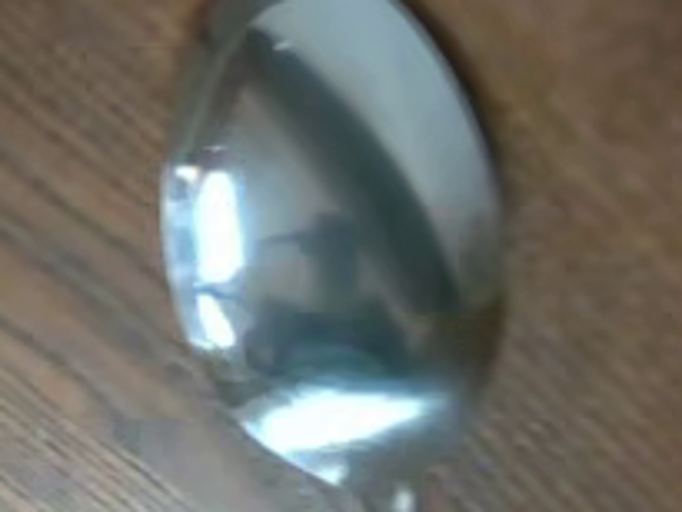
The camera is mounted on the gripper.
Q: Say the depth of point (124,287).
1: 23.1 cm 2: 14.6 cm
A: 2
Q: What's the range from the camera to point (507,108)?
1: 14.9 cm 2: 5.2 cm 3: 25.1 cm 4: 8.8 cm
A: 1
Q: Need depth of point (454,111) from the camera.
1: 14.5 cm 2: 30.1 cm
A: 1
